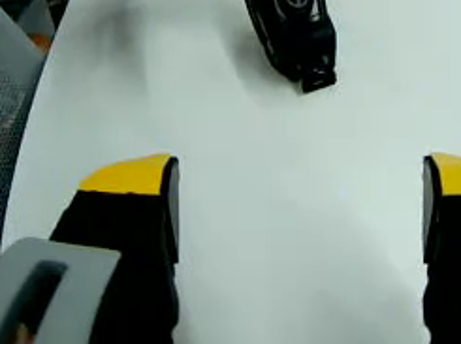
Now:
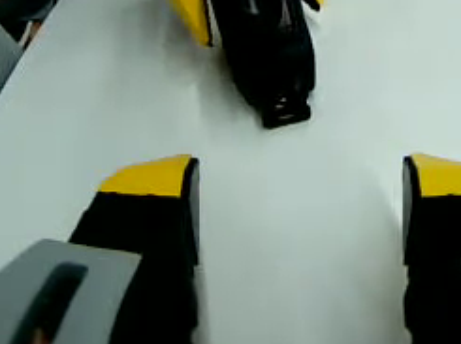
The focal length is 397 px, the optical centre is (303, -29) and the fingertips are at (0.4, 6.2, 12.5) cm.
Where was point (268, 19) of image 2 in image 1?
[303, 11]
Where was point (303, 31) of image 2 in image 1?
[326, 17]
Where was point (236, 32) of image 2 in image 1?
[277, 24]
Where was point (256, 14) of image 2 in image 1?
[299, 6]
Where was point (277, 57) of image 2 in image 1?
[309, 39]
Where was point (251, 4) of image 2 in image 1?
out of view
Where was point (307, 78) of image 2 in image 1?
[331, 55]
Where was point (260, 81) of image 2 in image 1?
[297, 61]
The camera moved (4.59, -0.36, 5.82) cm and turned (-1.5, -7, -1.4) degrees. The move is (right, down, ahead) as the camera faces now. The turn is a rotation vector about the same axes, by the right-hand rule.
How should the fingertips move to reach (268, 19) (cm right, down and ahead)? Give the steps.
Same point in image 1: (303, 11)
Lens distortion: small
With the camera's turn undone = (303, 11) rotated by (1.5, 7, 1.4) degrees = (351, 1)
Parallax in x = 351 - 268 = 83 px
Pixels from centre = 351 - 303 = 48 px
Depth = (focal length * move right - pixels from centre * move ahead) / parallax = (397 * 4.59 - 48 * 5.82) / 83 = (1822.23 - 279.36) / 83 = 1542.87 / 83 = 18.6 cm
Right of the camera = (x - centre x) * depth / focal length = (268 - 303) * 18.6 / 397 = -1.6 cm
Down from the camera = (y - centre y) * depth / focal length = (19 - (-29)) * 18.6 / 397 = 2.2 cm
From the fingertips = (right, down, depth) - fingertips = (-1.6, 2.2, 18.6) - (0.4, 6.2, 12.5) = (-2.0, -4.0, 6.1) cm
Is that point where the fingertips would close? no
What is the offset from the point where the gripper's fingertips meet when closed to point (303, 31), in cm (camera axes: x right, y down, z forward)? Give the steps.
Same point in image 1: (326, 17)
Lens distortion: small
With the camera's turn undone = (326, 17) rotated by (1.5, 7, 1.4) degrees = (374, 8)
Parallax in x = 374 - 303 = 71 px
Pixels from centre = 374 - 303 = 71 px
Depth = (focal length * move right - pixels from centre * move ahead) / parallax = (397 * 4.59 - 71 * 5.82) / 71 = (1822.23 - 413.22) / 71 = 1409.01 / 71 = 19.8 cm
Right of the camera = (x - centre x) * depth / focal length = (303 - 303) * 19.8 / 397 = 0.0 cm
Down from the camera = (y - centre y) * depth / focal length = (31 - (-29)) * 19.8 / 397 = 3.0 cm
From the fingertips = (right, down, depth) - fingertips = (0.0, 3.0, 19.8) - (0.4, 6.2, 12.5) = (-0.4, -3.2, 7.3) cm
Is that point where the fingertips would close? no
